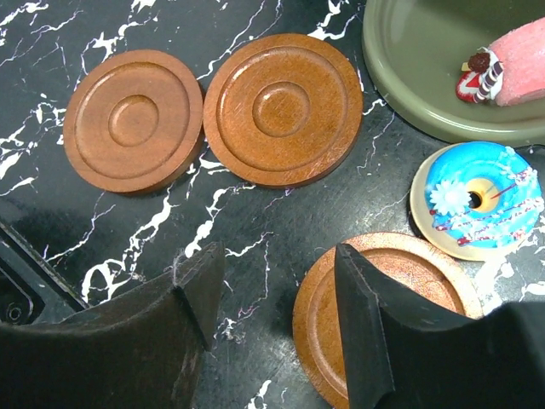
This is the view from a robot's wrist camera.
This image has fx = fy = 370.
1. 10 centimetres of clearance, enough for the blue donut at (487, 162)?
yep
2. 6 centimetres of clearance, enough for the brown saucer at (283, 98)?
nope
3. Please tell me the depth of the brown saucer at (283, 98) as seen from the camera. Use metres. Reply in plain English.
The brown saucer at (283, 98) has a depth from the camera of 0.255 metres.
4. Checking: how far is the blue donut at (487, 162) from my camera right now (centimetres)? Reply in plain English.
The estimated depth of the blue donut at (487, 162) from the camera is 20.2 centimetres.
